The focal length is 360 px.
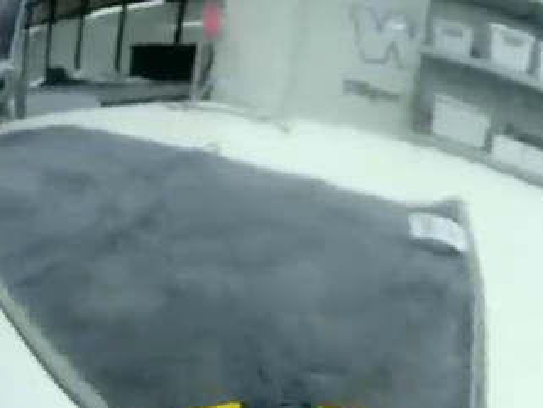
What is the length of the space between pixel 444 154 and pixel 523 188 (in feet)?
0.892

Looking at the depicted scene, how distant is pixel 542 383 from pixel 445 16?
2.831 metres

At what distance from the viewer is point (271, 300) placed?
0.607 feet

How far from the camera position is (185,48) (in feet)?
10.822

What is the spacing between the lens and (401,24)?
95.24 inches

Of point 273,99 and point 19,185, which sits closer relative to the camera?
point 19,185

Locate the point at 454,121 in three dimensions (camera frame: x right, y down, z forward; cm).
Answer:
(119.2, -57.2, 211.3)

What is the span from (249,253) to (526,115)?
2806 millimetres

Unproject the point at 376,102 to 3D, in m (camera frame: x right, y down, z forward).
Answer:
(0.815, -0.808, 2.665)

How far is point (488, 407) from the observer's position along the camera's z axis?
0.124m

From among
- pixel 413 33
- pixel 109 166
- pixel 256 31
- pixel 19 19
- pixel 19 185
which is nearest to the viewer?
pixel 19 185

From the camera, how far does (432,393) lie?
12.9 cm

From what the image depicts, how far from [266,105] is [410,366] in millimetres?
2841

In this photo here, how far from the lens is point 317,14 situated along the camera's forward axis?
2.652m

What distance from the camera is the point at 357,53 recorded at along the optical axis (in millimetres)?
2624

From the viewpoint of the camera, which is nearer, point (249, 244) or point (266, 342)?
point (266, 342)

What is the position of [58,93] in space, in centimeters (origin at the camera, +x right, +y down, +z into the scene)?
(-161.6, -89.3, 232.9)

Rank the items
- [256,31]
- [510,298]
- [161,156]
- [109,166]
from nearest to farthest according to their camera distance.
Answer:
1. [510,298]
2. [109,166]
3. [161,156]
4. [256,31]

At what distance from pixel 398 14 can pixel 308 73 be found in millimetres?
896

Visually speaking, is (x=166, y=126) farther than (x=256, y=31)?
No

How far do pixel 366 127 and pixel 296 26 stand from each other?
975 mm

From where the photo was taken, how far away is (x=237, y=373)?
133 millimetres

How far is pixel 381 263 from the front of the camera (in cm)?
24.1
